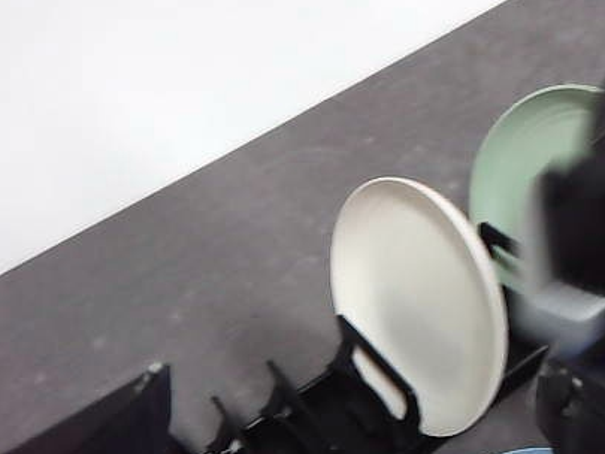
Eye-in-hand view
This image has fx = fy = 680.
**Question:** What is the direct line distance between the spot at (66, 271) and the spot at (229, 20), in cm? Round it.
**Answer:** 35 centimetres.

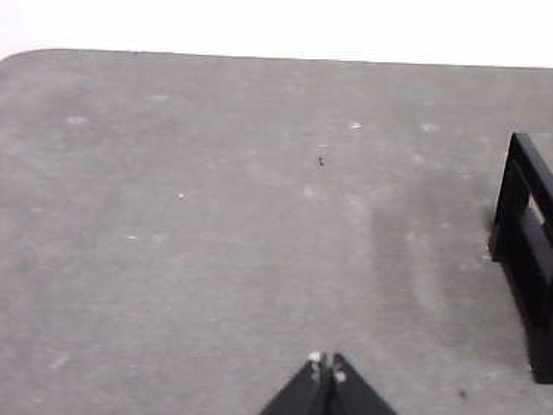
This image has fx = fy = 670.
**Question:** What is the direct line distance between the spot at (285, 137) and the spot at (212, 242), in cm? Round it.
**Answer:** 17 centimetres.

